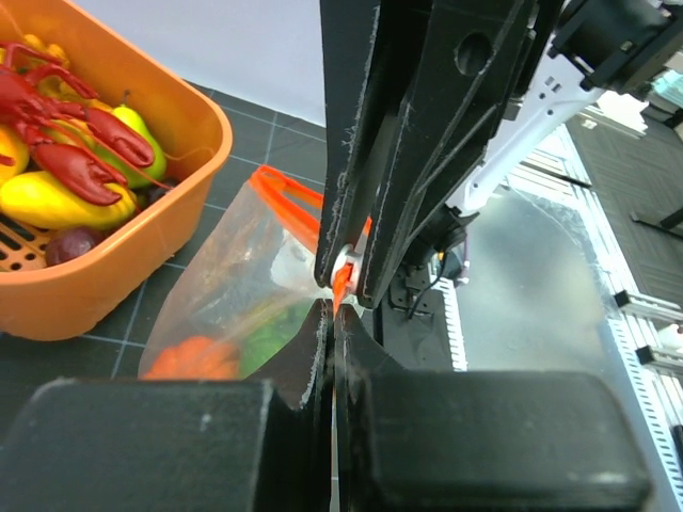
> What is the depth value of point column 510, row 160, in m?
0.462
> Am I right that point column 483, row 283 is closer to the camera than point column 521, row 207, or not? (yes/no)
Yes
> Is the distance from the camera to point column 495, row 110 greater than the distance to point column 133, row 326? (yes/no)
No
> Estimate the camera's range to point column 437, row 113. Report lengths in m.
0.110
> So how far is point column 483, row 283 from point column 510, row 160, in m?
0.278
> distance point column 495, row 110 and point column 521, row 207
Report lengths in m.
0.786
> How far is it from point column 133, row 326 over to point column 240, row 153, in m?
0.315
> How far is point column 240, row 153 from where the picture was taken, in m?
0.645
